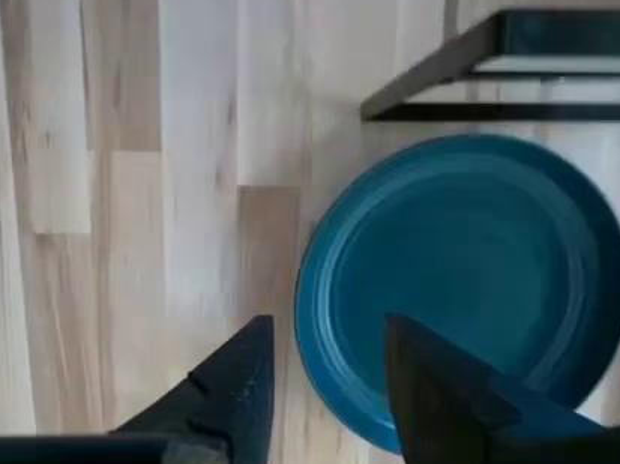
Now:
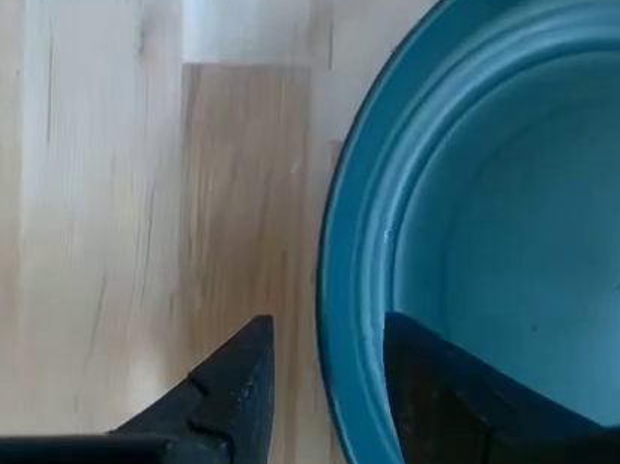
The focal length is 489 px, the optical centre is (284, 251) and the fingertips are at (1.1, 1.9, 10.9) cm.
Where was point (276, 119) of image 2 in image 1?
[282, 215]
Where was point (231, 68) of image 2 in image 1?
[260, 188]
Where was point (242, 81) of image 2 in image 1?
[265, 196]
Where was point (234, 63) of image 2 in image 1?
[262, 185]
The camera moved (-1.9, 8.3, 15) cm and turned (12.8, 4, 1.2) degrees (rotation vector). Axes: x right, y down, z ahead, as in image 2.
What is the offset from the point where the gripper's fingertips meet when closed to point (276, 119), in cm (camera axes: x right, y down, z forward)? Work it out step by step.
In image 1: (282, 215)
Lens distortion: small
Corrected for the turn = (282, 215) rotated by (-12.8, -4, -1.2) degrees = (248, 325)
Disparity in y = 325 - 119 = 206 px
Pixels from centre = 325 - 251 = 74 px
Depth = (focal length × move down - pixels from centre × move ahead) / disparity = (489 × 8.3 - 74 × 15) / 206 = (4058.7 - 1110) / 206 = 2948.7 / 206 = 14.3 cm
Right of the camera = (x - centre x) × depth / focal length = (276 - 284) × 14.3 / 489 = -0.2 cm
Down from the camera = (y - centre y) × depth / focal length = (119 - 251) × 14.3 / 489 = -3.9 cm
Offset = (right, down, depth) - fingertips = (-0.2, -3.9, 14.3) - (1.1, 1.9, 10.9) = (-1.3, -5.8, 3.4) cm
Between the fingers? no
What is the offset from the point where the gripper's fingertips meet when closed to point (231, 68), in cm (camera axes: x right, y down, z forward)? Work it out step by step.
In image 1: (260, 188)
Lens distortion: small
Corrected for the turn = (260, 188) rotated by (-12.8, -4, -1.2) degrees = (225, 299)
Disparity in y = 299 - 68 = 231 px
Pixels from centre = 299 - 251 = 48 px
Depth = (focal length × move down - pixels from centre × move ahead) / disparity = (489 × 8.3 - 48 × 15) / 231 = (4058.7 - 720) / 231 = 3338.7 / 231 = 14.5 cm
Right of the camera = (x - centre x) × depth / focal length = (231 - 284) × 14.5 / 489 = -1.6 cm
Down from the camera = (y - centre y) × depth / focal length = (68 - 251) × 14.5 / 489 = -5.4 cm
Offset = (right, down, depth) - fingertips = (-1.6, -5.4, 14.5) - (1.1, 1.9, 10.9) = (-2.7, -7.3, 3.6) cm
Between the fingers? no
